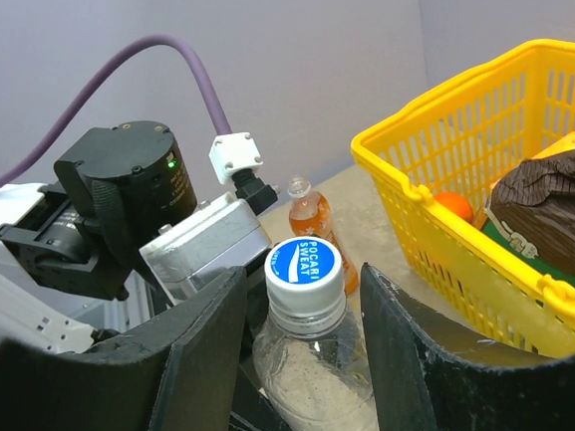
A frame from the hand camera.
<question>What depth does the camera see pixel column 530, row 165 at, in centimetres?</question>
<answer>It's roughly 34 cm from the lens.</answer>
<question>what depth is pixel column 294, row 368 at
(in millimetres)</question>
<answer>Its depth is about 158 mm.</answer>
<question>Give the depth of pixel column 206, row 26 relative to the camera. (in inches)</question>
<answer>Estimated at 26 in.</answer>
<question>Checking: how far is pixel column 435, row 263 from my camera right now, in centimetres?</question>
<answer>Roughly 48 cm.</answer>
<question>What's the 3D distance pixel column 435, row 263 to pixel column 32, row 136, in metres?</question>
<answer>Looks like 0.64 m.</answer>
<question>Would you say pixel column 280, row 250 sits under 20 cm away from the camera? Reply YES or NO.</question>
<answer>YES</answer>
